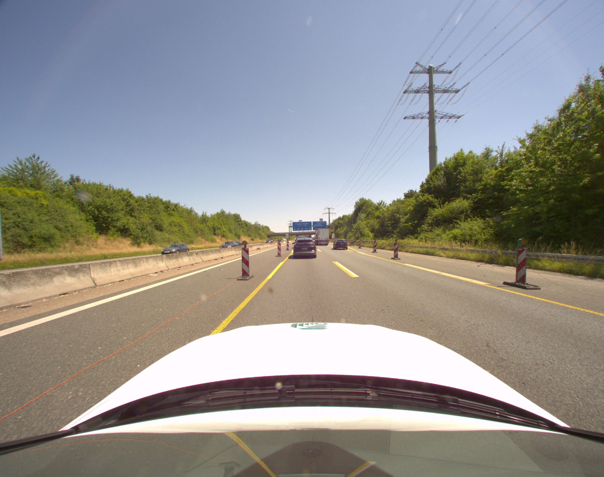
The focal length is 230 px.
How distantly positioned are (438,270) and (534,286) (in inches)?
153

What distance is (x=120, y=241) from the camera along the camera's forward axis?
36.6m

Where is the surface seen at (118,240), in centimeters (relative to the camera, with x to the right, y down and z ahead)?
(-3017, 45, 3635)

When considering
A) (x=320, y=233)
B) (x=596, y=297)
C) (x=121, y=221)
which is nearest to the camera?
(x=596, y=297)

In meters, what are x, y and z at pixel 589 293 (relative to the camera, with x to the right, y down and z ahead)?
(7.60, 1.49, 6.05)

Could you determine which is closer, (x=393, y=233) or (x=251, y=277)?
(x=251, y=277)

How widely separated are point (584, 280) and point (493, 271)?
2626 millimetres

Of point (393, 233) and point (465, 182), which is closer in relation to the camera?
point (465, 182)

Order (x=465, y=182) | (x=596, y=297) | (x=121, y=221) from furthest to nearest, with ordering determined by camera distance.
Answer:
(x=121, y=221)
(x=465, y=182)
(x=596, y=297)

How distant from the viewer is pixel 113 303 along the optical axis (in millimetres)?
5537

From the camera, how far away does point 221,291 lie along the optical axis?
6713mm

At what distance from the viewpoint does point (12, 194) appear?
25623mm

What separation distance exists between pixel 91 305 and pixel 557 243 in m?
22.7

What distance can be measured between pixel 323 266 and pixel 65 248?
32431 mm

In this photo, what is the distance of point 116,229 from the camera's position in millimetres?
36976

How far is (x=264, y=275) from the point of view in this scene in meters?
9.32

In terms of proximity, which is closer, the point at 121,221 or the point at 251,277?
the point at 251,277

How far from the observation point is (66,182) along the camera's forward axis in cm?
3578

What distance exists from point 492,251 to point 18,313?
775 inches

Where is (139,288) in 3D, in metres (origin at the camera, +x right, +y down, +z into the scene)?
(-5.31, 1.62, 7.19)

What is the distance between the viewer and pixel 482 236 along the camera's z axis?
19.5 meters

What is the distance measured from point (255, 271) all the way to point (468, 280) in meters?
8.61

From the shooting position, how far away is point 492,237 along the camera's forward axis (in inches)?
710
